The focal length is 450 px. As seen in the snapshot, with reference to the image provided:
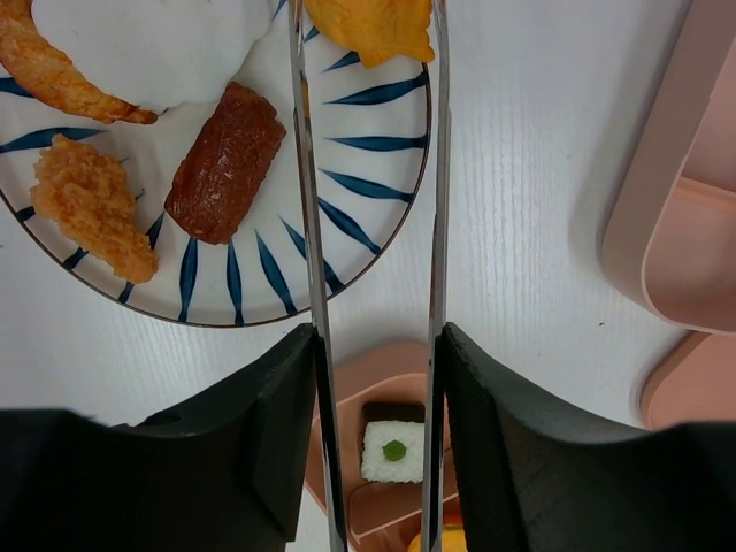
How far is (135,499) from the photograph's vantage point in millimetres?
48

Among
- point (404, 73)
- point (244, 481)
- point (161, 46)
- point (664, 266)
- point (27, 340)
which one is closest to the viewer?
point (244, 481)

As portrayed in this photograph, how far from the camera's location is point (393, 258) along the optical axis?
0.818 ft

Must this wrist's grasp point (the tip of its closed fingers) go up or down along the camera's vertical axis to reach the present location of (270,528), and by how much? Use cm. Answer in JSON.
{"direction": "down", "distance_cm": 3.2}

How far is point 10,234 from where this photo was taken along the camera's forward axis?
0.734 feet

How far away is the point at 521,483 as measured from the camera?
6.4 centimetres

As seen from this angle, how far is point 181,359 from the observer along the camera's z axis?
255 millimetres

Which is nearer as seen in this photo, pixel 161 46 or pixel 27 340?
pixel 161 46

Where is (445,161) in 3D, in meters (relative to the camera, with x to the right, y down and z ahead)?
(0.037, -0.060, 0.235)

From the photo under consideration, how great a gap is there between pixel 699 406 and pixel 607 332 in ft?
0.296

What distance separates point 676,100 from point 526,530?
22.9 centimetres

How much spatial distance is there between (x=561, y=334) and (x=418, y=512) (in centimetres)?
13.8

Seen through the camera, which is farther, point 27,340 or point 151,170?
point 27,340

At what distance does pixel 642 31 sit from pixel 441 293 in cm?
16.8

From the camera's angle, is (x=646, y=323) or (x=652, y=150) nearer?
(x=652, y=150)

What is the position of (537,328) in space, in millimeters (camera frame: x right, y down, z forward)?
(100, 31, 273)

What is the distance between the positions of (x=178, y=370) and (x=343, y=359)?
95mm

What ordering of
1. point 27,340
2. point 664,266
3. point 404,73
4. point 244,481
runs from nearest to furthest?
point 244,481
point 404,73
point 27,340
point 664,266

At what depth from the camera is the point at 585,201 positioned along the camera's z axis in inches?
9.83

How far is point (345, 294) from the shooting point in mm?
253

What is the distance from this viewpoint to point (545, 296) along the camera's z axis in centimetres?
26.6

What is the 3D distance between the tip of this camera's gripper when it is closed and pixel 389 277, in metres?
0.105

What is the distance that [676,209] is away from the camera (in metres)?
0.253

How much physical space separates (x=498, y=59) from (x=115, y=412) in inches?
11.32

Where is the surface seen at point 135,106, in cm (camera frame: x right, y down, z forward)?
(-10.1, -7.2, 18.7)

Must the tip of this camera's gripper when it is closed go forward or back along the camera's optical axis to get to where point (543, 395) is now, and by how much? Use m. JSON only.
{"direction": "back", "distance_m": 0.060}

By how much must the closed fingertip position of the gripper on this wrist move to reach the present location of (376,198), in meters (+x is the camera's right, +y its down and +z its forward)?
(0.000, -0.059, 0.080)
